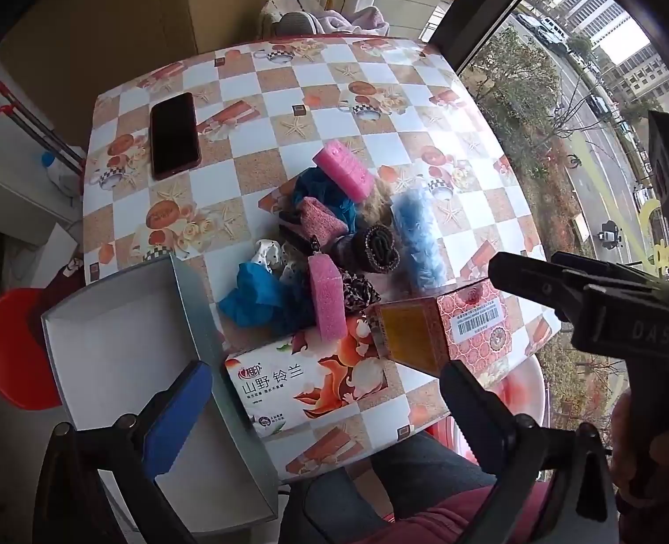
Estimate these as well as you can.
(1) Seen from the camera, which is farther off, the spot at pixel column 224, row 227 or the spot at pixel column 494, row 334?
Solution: the spot at pixel column 224, row 227
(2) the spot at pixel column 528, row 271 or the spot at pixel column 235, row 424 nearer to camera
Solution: the spot at pixel column 528, row 271
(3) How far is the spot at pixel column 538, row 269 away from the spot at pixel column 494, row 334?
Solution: about 14.0 centimetres
